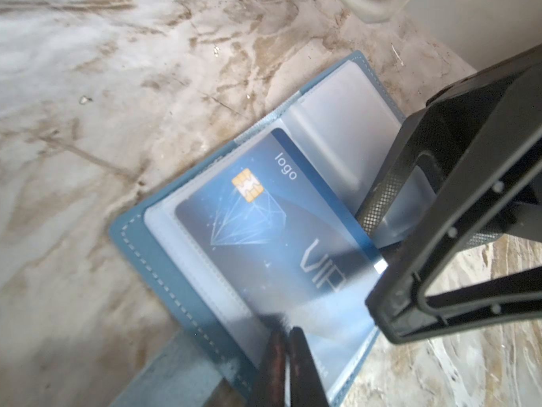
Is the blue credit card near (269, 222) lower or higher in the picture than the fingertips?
Higher
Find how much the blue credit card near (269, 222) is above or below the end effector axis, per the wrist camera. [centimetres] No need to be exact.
Up by 3 centimeters
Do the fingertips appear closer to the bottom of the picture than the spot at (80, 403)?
No
